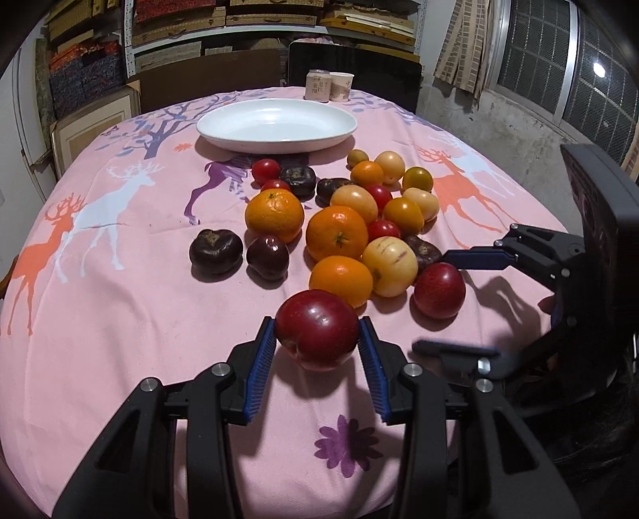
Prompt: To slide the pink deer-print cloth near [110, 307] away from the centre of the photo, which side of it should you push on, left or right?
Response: right

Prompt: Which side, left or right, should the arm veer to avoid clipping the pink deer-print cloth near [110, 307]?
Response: right

